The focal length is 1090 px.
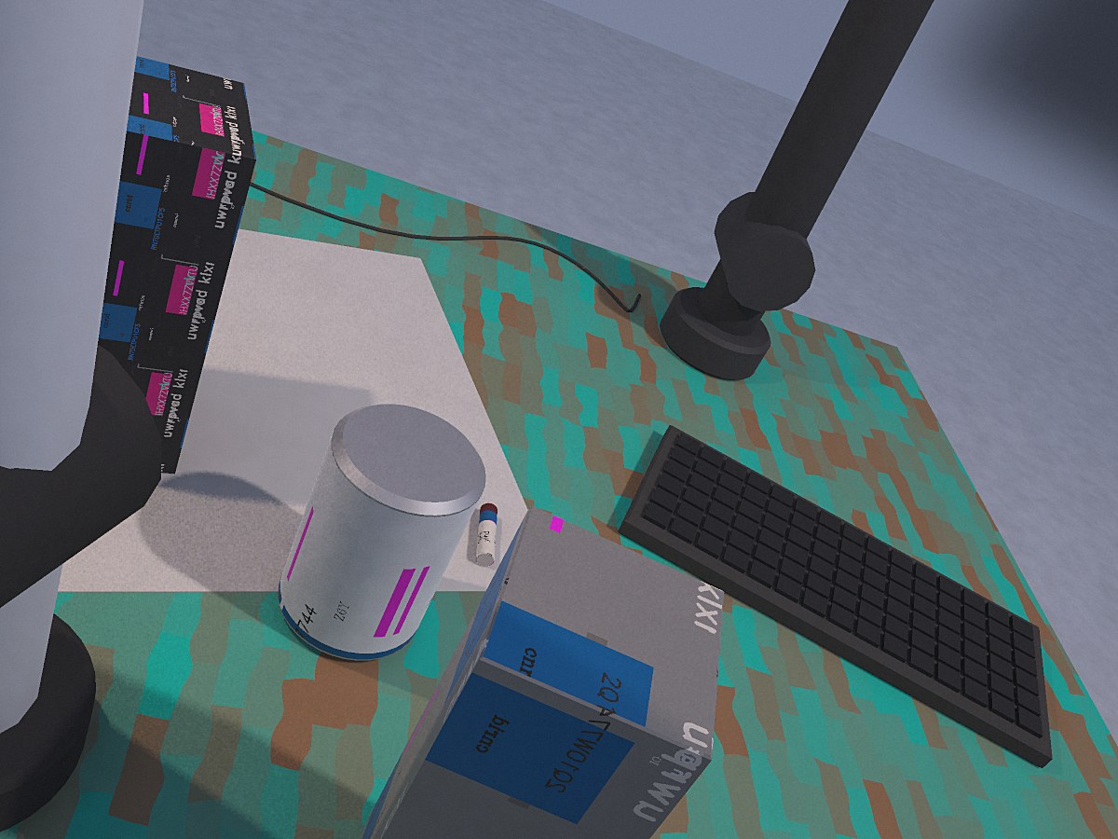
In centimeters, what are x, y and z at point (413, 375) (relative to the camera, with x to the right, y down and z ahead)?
(-9.9, -3.0, 74.1)

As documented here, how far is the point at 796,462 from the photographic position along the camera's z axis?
0.851 m

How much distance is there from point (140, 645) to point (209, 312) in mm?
158

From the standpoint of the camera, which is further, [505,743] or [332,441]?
[332,441]

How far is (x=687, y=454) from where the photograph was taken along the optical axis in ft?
2.515

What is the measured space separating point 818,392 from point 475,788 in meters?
0.685

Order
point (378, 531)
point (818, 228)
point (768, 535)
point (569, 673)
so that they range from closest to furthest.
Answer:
point (569, 673)
point (378, 531)
point (768, 535)
point (818, 228)

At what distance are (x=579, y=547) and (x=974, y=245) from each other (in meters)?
4.689

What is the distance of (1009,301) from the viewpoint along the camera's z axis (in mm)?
4244

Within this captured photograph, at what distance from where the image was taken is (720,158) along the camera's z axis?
165.92 inches

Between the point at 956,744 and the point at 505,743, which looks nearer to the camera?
the point at 505,743

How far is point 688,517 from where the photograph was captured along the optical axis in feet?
2.327

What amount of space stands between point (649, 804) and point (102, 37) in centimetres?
25.5

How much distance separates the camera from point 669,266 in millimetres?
3262

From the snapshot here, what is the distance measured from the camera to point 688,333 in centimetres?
89.2

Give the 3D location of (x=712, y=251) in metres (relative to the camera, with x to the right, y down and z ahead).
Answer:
(0.488, -0.536, 3.477)

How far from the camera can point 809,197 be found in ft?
2.712
